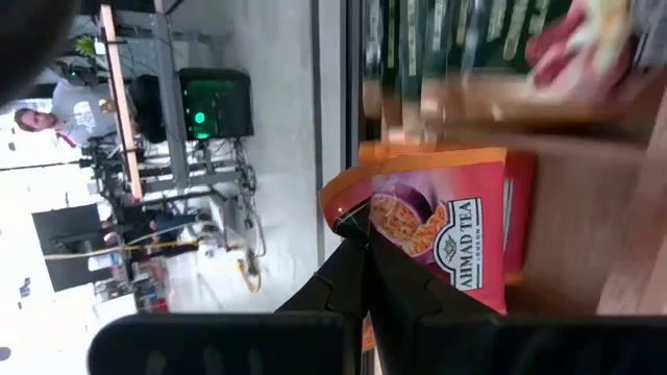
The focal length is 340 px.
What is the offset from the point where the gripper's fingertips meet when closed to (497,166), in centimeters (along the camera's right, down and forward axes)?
(4.4, -2.7, 0.3)

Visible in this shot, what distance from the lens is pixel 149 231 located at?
3015 mm

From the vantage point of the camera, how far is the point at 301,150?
2000mm

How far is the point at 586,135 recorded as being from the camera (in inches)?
3.84

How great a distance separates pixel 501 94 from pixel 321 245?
194.9 cm

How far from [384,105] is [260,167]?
8.148 ft

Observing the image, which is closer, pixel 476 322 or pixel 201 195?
pixel 476 322

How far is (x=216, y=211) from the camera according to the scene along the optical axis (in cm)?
317.7

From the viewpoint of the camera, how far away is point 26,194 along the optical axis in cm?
279.7

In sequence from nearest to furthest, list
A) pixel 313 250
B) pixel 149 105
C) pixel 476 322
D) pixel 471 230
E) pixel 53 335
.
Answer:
1. pixel 476 322
2. pixel 471 230
3. pixel 313 250
4. pixel 149 105
5. pixel 53 335

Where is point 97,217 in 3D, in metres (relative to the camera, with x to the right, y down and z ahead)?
(-1.948, 0.215, 2.730)

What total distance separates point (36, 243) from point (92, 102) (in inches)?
51.68

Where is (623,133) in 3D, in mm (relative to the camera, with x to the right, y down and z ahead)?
(78, -16, 91)

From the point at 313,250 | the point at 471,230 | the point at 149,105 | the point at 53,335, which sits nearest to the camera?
the point at 471,230

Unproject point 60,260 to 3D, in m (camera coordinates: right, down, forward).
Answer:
(-2.167, 0.552, 2.630)

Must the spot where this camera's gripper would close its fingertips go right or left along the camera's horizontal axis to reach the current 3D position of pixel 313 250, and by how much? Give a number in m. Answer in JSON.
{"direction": "left", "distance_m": 0.151}

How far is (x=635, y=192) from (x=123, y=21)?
9.331ft

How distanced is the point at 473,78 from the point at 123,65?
109.39 inches

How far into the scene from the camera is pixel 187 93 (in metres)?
2.286

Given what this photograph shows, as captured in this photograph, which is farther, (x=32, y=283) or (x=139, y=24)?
(x=32, y=283)

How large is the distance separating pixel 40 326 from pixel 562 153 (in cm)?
419.7

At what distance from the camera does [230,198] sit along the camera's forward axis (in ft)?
10.262

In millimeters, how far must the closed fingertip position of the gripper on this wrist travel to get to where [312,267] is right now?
2110

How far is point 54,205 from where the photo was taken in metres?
2.820

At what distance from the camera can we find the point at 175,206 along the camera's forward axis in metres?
3.383

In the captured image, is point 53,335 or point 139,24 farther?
point 53,335

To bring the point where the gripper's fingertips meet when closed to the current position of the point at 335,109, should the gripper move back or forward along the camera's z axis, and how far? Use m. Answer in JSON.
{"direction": "forward", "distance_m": 1.557}
